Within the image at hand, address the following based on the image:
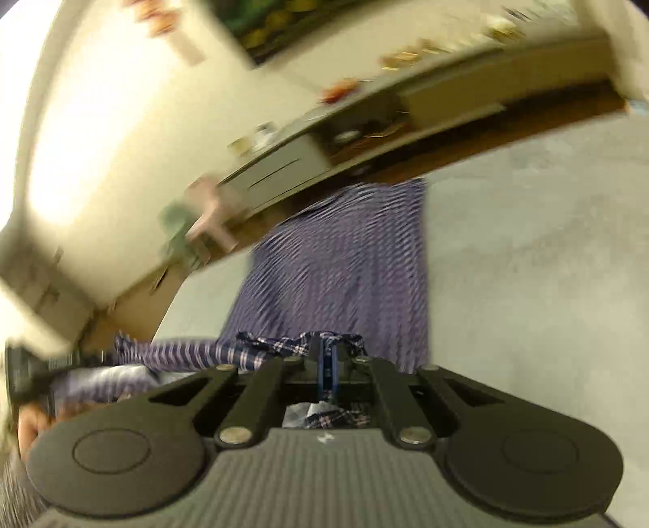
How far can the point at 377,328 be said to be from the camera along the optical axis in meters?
0.330

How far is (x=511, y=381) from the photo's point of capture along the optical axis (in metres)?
0.210

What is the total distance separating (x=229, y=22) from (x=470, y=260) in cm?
174.5

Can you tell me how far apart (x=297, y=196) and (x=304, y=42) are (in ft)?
3.306

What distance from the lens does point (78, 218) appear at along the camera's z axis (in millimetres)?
2597

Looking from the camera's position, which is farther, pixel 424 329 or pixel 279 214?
pixel 279 214

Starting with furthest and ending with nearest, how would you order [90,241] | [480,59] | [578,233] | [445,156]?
[90,241] → [445,156] → [480,59] → [578,233]

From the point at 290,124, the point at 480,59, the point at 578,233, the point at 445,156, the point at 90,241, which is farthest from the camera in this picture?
the point at 90,241

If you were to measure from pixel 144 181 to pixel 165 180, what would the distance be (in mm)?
234

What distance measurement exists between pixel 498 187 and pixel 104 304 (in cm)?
529.4

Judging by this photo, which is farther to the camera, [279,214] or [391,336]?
[279,214]

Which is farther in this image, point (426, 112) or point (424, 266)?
point (426, 112)

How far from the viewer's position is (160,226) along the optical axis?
2.575 m

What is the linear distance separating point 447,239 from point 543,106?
1527mm

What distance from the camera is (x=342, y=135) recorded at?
1536 millimetres

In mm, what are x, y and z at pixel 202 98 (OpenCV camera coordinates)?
(-804, -1158, 1637)

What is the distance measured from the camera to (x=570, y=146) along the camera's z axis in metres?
0.322

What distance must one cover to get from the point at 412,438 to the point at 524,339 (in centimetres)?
23.7

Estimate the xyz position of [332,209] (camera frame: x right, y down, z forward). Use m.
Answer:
(0.014, -0.121, 0.562)

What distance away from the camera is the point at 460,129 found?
141.1 cm

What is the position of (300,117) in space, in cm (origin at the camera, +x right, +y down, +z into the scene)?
(-14.6, -95.6, 167.3)

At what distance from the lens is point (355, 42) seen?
1.294 metres

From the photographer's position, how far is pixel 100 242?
2.863 metres
